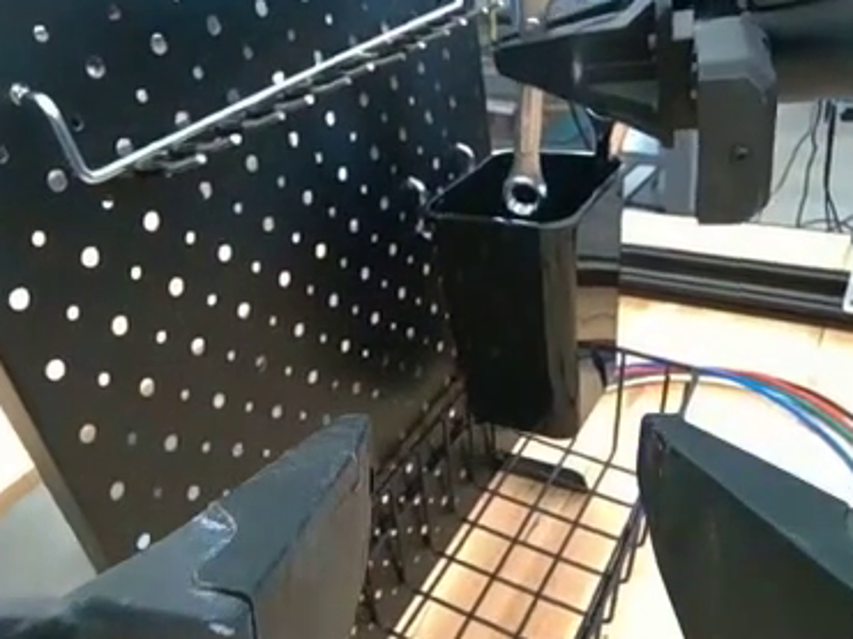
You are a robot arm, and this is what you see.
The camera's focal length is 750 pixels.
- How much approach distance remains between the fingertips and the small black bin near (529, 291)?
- 9.7in.
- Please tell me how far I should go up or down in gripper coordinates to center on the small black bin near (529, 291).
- Down 2.2in.
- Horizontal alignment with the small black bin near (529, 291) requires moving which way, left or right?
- Right.
